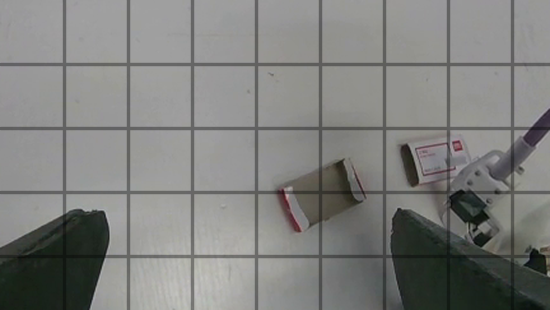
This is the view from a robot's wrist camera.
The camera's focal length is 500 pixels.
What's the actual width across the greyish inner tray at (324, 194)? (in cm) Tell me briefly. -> 4.0 centimeters
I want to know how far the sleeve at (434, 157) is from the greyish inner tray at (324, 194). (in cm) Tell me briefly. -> I get 12.0 centimeters.
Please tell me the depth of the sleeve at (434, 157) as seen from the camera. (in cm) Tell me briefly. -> I'd estimate 45.7 centimeters.
